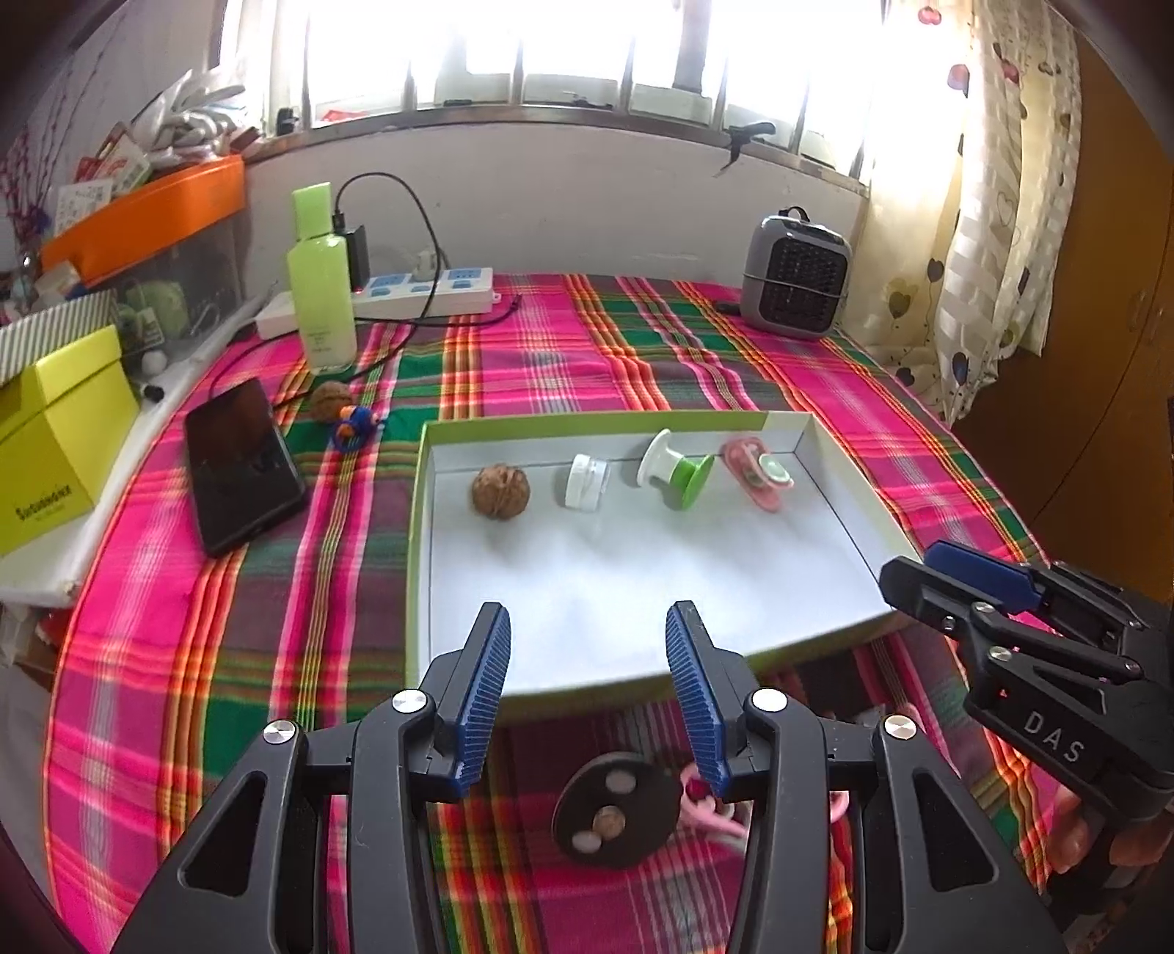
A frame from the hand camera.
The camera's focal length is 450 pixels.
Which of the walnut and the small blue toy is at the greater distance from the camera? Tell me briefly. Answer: The farther one is the small blue toy.
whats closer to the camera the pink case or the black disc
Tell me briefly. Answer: That would be the black disc.
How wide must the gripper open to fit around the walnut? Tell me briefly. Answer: About 3 centimetres, judging by the image.
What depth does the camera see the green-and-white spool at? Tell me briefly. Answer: About 23 centimetres from the camera.
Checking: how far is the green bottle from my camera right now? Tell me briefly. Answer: It's about 27 centimetres away.
